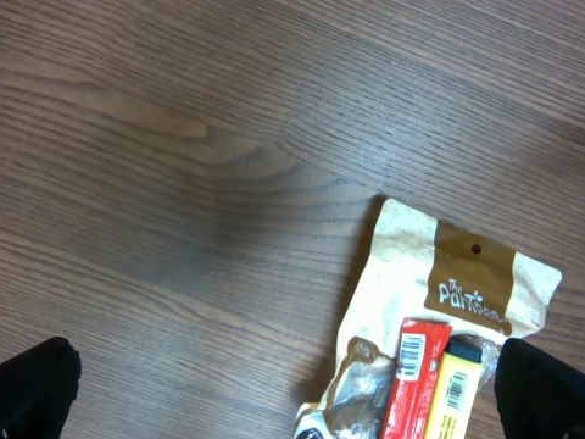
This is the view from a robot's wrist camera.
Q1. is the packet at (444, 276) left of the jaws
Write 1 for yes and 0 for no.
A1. 0

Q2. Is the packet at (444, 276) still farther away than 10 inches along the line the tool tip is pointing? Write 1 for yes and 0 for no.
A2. 0

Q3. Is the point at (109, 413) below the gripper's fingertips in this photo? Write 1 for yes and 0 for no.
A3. 1

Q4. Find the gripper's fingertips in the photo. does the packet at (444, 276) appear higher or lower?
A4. higher

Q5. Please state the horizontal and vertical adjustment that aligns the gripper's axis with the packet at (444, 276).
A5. right by 4.3 inches, then down by 3.0 inches

